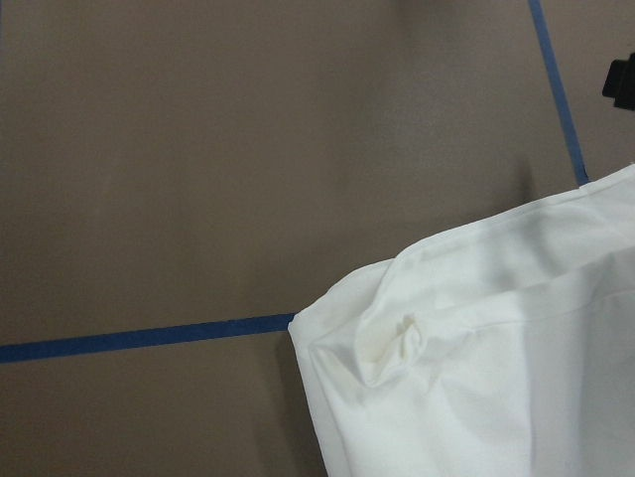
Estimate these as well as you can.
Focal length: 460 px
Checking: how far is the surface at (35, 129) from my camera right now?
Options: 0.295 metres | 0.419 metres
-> 0.295 metres
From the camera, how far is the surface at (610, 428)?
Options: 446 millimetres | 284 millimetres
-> 284 millimetres
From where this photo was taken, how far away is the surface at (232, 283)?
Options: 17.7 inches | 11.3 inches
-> 11.3 inches
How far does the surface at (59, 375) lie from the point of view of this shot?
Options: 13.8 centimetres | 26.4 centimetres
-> 26.4 centimetres
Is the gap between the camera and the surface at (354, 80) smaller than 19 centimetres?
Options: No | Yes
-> No
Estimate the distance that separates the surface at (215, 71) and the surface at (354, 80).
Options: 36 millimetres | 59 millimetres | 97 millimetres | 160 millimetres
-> 97 millimetres
